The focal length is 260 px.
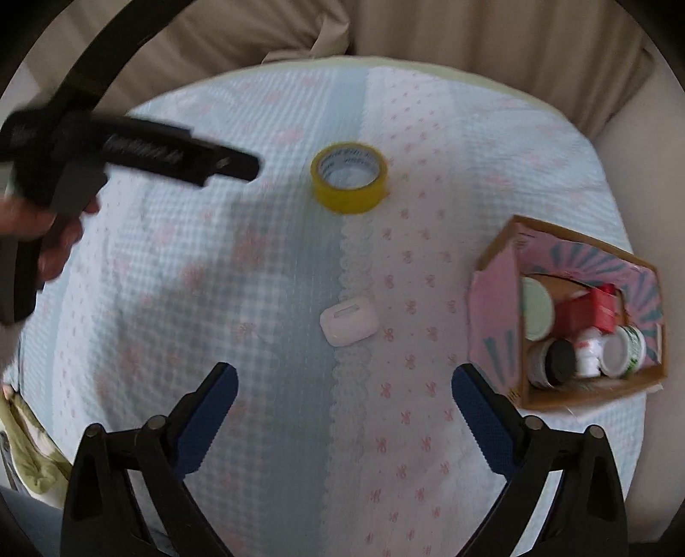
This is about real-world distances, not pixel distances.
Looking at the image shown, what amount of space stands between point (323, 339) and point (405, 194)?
8.88 inches

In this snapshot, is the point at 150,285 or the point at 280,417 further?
the point at 150,285

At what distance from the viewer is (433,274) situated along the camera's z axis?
30.9 cm

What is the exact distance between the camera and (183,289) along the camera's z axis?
0.307 m

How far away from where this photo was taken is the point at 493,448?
0.216ft

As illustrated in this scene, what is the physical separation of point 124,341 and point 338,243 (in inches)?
13.47

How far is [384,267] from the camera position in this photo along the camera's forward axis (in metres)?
0.315

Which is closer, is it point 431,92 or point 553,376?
point 553,376

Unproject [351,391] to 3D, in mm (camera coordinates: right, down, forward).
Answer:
(10, 108, 267)

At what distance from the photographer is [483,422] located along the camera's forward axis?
0.076m

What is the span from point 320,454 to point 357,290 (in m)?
0.192

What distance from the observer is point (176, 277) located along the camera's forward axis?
0.313 meters

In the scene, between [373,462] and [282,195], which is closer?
[373,462]

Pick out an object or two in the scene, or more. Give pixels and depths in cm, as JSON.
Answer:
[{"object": "white earbud case", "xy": [349, 321], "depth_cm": 28.2}, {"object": "pink cardboard box", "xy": [565, 313], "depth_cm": 25.2}]

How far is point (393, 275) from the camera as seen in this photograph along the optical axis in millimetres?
311

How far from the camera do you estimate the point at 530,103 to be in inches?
16.77

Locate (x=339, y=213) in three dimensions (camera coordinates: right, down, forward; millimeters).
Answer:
(-3, -103, 339)

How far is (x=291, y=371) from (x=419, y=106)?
0.511 meters
